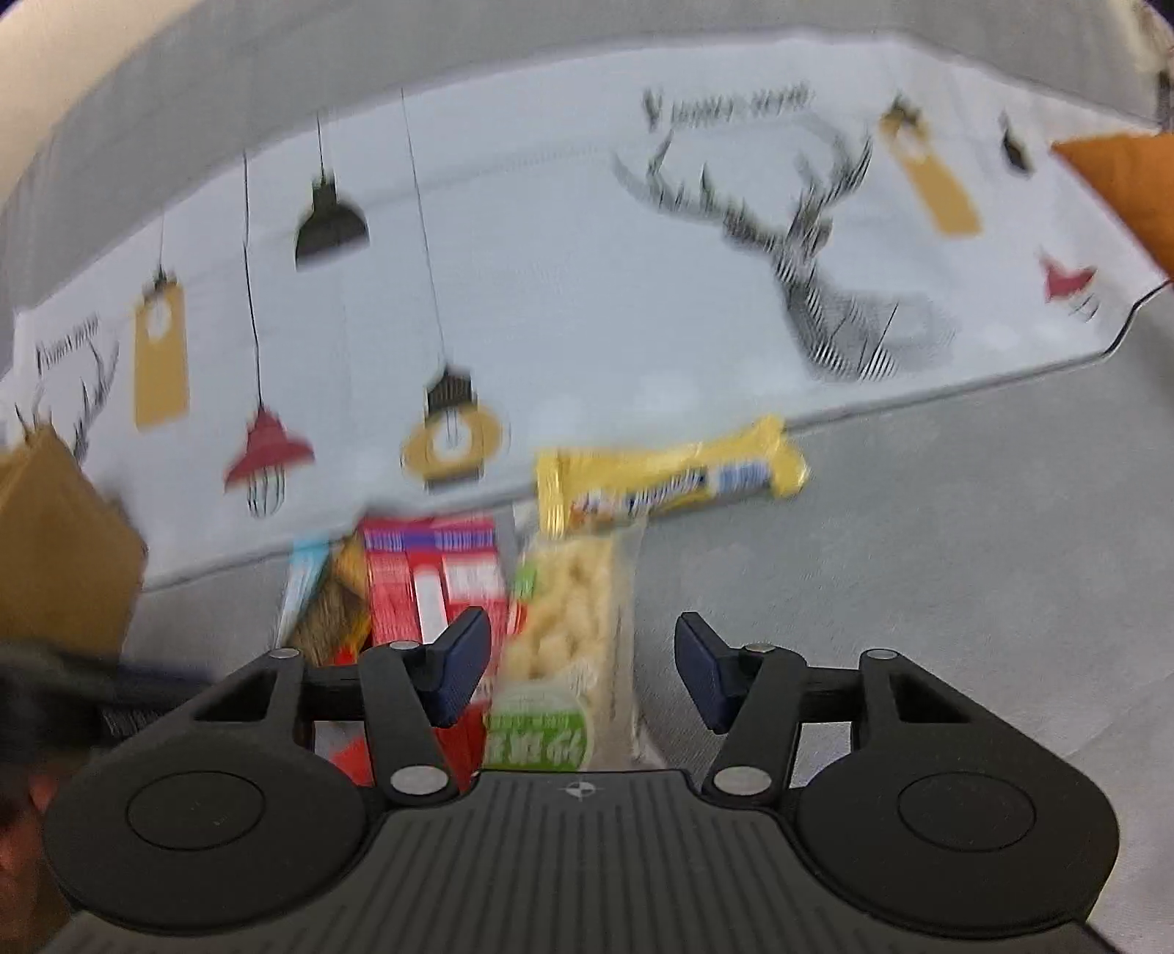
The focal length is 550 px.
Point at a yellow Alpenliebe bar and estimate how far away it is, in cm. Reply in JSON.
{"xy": [585, 488], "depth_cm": 24.7}
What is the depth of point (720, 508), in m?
0.246
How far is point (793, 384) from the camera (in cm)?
29.0
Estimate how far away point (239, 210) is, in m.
0.316
